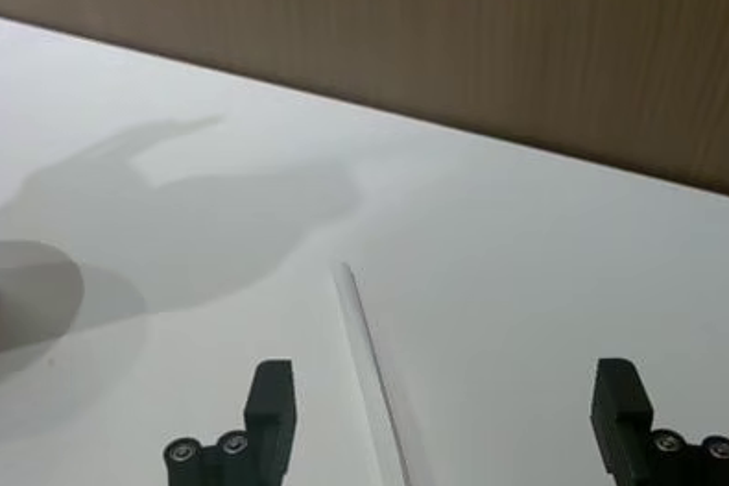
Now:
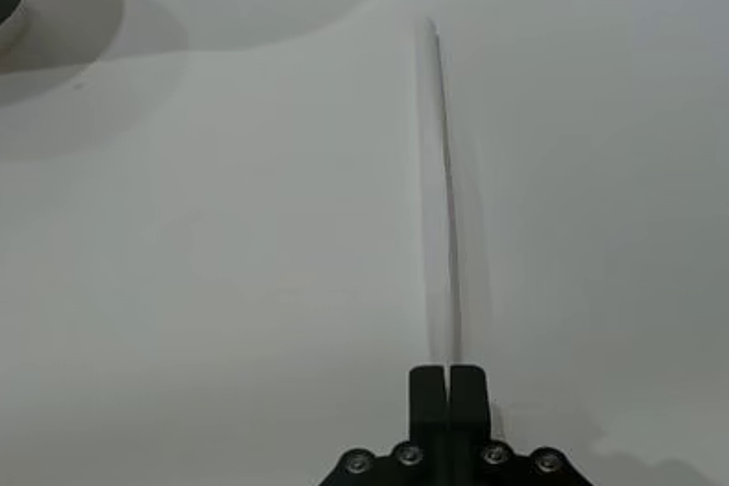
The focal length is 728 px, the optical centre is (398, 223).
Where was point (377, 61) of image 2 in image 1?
[312, 303]
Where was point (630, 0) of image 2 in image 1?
[513, 220]
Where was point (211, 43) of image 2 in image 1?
[165, 304]
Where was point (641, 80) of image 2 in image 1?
[533, 289]
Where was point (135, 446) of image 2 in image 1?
out of view
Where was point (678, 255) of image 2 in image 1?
[586, 442]
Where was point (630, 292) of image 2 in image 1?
[553, 482]
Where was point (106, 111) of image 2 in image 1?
[78, 382]
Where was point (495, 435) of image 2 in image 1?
out of view
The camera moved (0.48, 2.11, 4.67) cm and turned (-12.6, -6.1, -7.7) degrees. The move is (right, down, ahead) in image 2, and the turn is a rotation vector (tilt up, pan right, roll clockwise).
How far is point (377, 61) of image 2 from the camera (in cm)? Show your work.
Match in image 1: (312, 303)
Lens distortion: small
Without the rotation = (312, 303) rotated by (12.6, 6.1, 7.7) degrees = (391, 136)
Disparity in y = 136 - 61 = 75 px
Pixels from centre = 136 - 223 = -87 px
Depth = (focal length × move down - pixels from centre × move ahead) / disparity = (728 × 2.11 - (-87) × 4.67) / 75 = (1536.08 - (-406.29)) / 75 = 1942.37 / 75 = 25.9 cm
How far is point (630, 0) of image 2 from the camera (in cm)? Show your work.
Match in image 1: (513, 220)
Lens distortion: small
Without the rotation = (513, 220) rotated by (12.6, 6.1, 7.7) degrees = (608, 77)
Disparity in y = 77 - 0 = 77 px
Pixels from centre = 77 - 223 = -146 px
Depth = (focal length × move down - pixels from centre × move ahead) / disparity = (728 × 2.11 - (-146) × 4.67) / 77 = (1536.08 - (-681.82)) / 77 = 2217.9 / 77 = 28.8 cm
